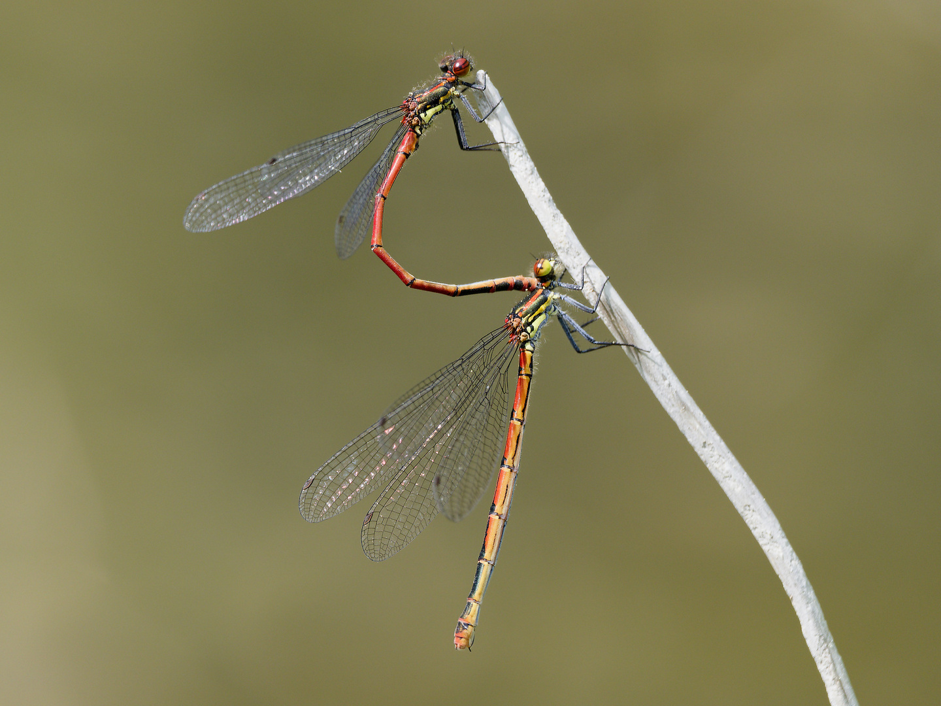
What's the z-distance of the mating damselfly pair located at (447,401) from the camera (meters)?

0.070 m

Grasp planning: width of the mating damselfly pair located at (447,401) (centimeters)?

3.0 cm

